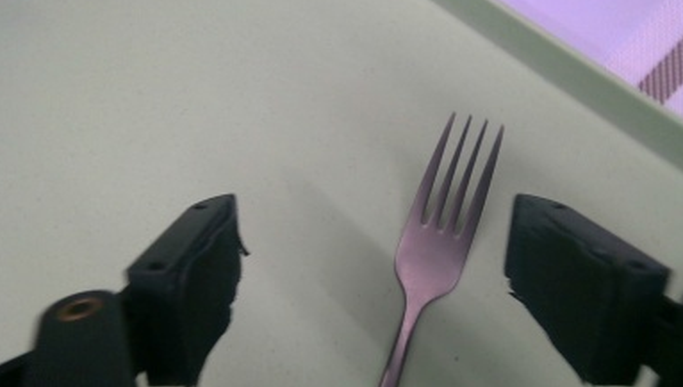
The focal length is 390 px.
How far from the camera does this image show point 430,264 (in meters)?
0.14

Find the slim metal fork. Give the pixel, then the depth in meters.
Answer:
(434,248), 0.143 meters

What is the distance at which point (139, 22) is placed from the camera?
0.643 ft

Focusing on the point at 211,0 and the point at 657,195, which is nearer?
the point at 657,195

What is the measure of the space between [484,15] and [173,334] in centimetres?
16.2

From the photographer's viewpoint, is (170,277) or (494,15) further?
(494,15)

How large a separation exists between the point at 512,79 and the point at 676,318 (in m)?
0.12

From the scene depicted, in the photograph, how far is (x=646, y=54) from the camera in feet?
0.51

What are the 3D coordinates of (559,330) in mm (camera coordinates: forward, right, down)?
(79, 45, 28)

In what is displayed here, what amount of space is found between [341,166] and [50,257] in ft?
0.43

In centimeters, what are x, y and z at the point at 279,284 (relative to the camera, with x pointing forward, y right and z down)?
(14.7, -2.4, 3.5)

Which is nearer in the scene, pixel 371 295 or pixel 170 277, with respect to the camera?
pixel 170 277

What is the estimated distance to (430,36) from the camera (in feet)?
0.56

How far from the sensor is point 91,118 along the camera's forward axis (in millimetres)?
181

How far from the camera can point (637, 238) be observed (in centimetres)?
13.5

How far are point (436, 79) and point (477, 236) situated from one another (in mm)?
68

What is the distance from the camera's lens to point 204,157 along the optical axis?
167mm

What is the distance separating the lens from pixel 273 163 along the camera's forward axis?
16.2 centimetres
